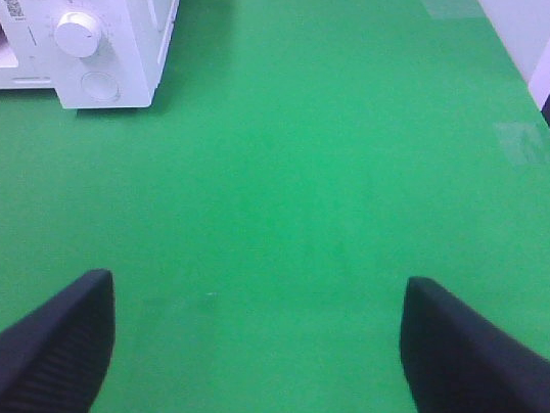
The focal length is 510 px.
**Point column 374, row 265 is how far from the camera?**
I'd say 416 millimeters.

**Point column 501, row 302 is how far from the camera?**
I'd say 395 millimeters.

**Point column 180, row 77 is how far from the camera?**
I'd say 568 millimeters.

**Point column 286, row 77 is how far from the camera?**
I'd say 566 millimeters.

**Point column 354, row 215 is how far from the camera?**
I'd say 447 millimeters.

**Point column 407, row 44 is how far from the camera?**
I'd say 603 millimeters.

